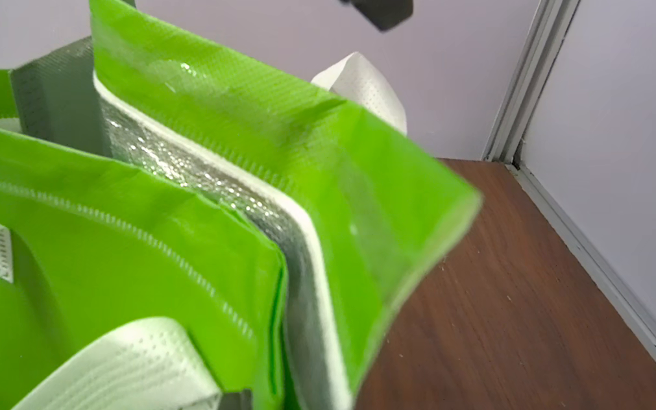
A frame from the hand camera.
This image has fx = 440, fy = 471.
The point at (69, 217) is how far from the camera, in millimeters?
~101mm
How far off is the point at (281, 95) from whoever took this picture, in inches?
~3.4in
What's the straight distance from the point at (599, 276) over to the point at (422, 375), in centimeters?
~25.1cm
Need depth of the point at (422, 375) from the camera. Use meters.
~0.388m
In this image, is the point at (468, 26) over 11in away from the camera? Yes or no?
Yes
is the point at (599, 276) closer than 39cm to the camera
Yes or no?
No
